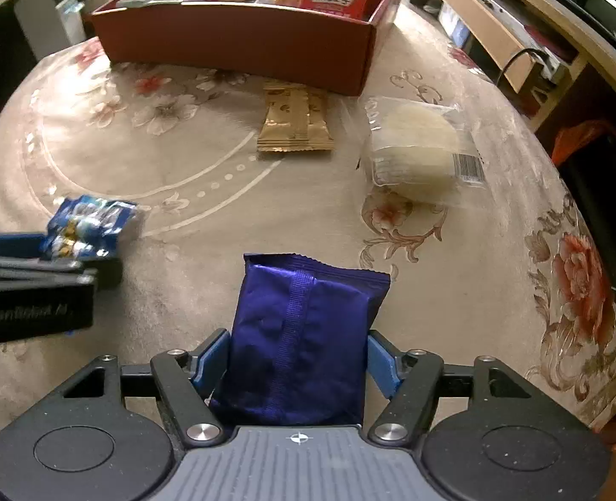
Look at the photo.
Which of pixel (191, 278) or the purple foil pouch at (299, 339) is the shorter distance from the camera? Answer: purple foil pouch at (299, 339)
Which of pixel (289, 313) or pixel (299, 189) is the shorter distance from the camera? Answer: pixel (289, 313)
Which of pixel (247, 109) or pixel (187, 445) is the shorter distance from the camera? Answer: pixel (187, 445)
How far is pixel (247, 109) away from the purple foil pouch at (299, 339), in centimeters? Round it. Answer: 18
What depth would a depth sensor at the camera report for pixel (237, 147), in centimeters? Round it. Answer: 20
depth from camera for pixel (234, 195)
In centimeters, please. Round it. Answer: 19
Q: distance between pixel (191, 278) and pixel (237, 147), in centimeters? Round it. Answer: 9
